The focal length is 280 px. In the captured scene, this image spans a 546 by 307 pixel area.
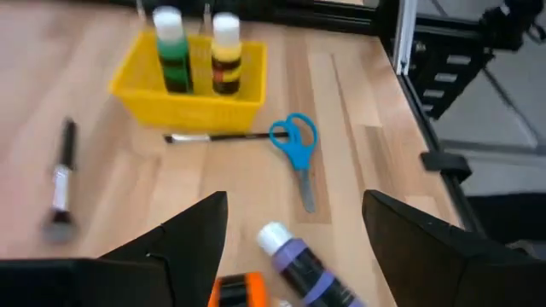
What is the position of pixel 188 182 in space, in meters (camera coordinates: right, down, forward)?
(-0.088, 0.027, 0.284)

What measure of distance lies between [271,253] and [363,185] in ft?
0.446

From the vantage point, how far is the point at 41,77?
34.6 centimetres

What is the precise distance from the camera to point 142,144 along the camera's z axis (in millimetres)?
304

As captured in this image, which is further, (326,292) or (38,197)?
(38,197)

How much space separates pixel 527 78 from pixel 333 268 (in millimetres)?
2651

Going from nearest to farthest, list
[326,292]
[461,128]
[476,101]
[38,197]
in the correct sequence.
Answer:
[326,292] < [38,197] < [461,128] < [476,101]

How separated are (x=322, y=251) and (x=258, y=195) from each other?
82 mm

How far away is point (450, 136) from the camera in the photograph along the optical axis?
61.63 inches

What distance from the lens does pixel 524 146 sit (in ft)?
5.209

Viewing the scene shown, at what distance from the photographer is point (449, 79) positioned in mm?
572

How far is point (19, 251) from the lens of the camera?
0.227 m

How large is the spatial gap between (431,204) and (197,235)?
0.992ft

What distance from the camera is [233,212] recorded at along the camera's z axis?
10.65 inches

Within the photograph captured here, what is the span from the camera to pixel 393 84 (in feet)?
1.397

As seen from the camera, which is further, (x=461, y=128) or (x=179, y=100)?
(x=461, y=128)

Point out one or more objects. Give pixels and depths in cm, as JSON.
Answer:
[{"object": "green bottle", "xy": [171, 59], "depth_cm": 29.7}, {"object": "yellow bottle", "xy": [226, 55], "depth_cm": 29.7}]

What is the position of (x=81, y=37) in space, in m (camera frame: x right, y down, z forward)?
(-0.286, -0.176, 0.404)
